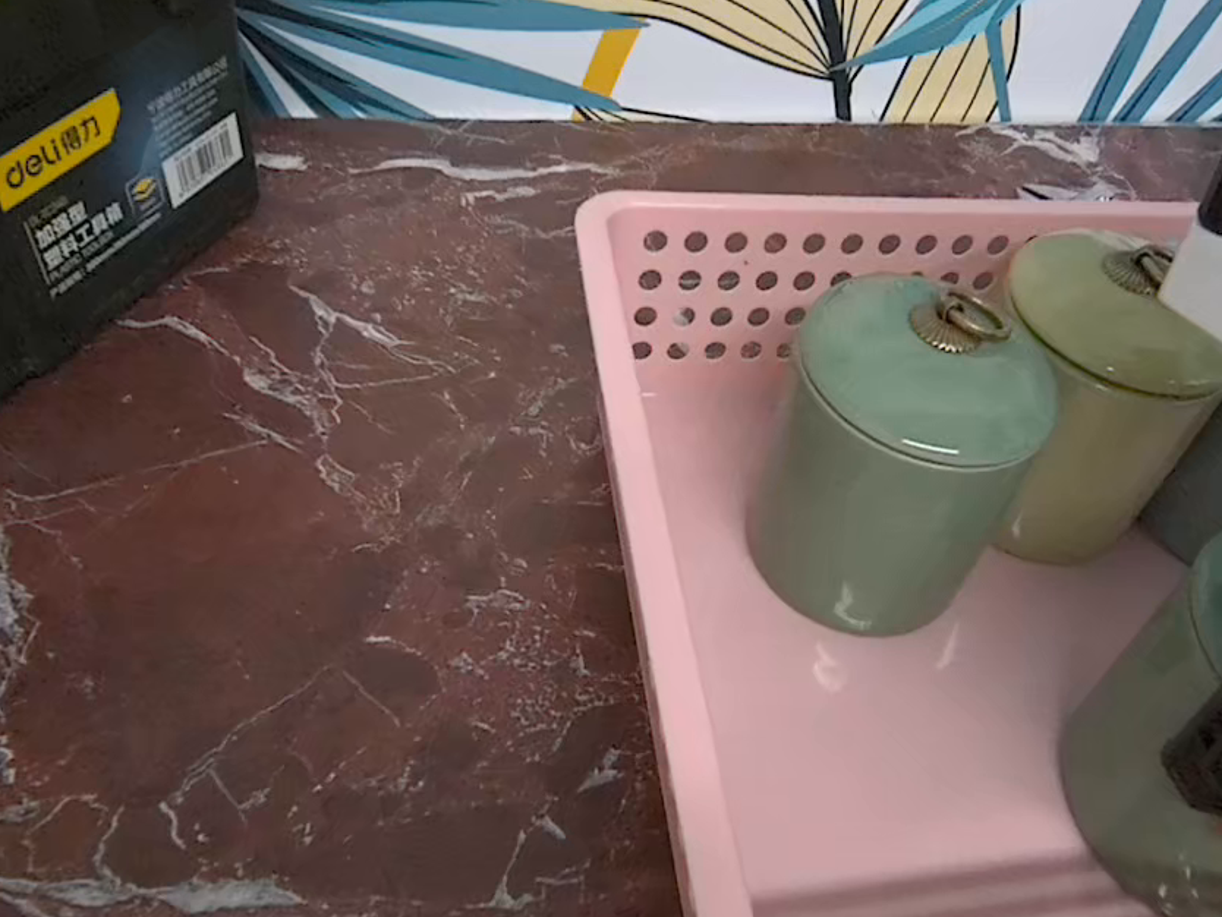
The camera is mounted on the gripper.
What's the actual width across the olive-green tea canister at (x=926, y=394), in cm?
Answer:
7.1 centimetres
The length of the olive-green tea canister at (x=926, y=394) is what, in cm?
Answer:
10.9 centimetres
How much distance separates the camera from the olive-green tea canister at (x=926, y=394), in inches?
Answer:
11.0 inches
